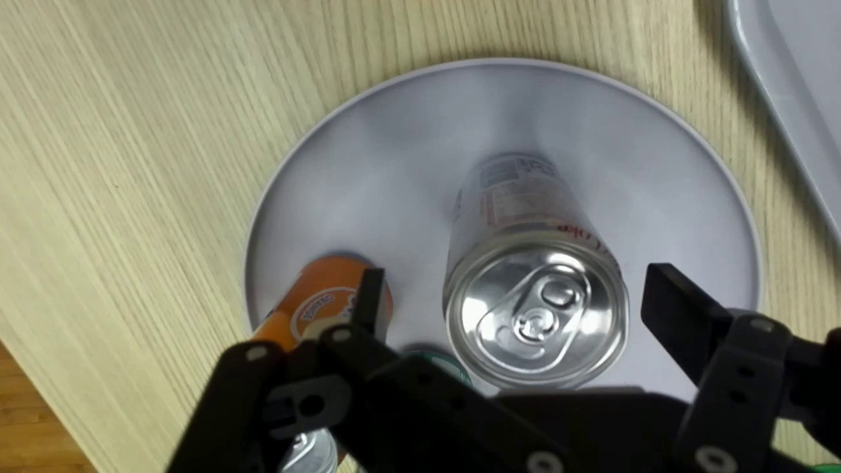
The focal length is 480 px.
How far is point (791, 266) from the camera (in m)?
0.240
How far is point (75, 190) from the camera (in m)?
0.262
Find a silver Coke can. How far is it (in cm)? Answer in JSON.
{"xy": [535, 293], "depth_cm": 14.0}
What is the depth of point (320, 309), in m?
0.209
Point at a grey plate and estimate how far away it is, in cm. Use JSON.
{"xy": [360, 192], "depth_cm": 24.3}
